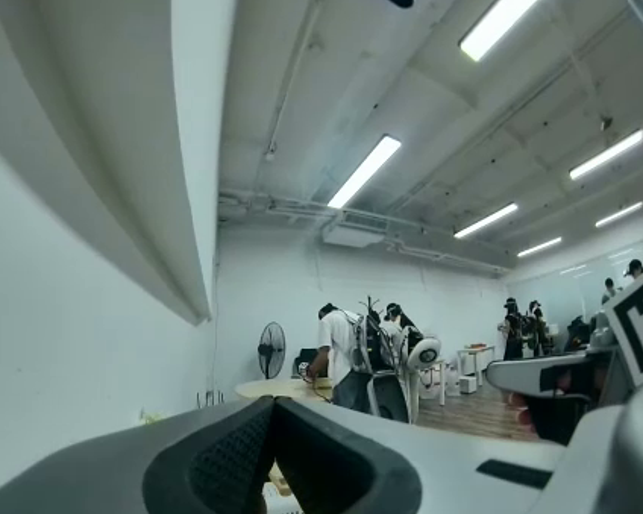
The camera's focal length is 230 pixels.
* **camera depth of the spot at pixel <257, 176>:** 269.3cm
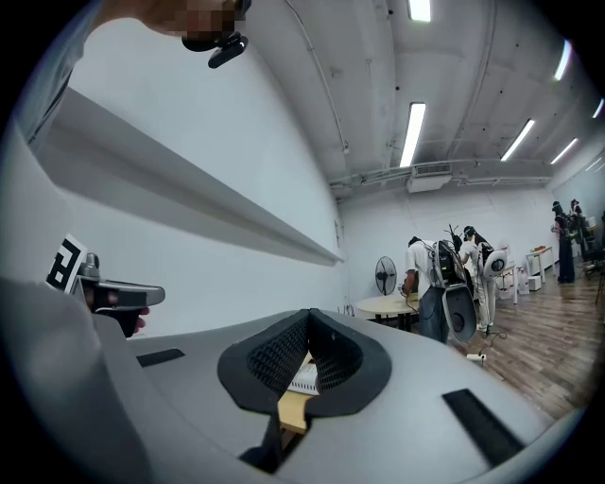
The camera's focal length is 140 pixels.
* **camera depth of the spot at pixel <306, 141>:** 173.0cm
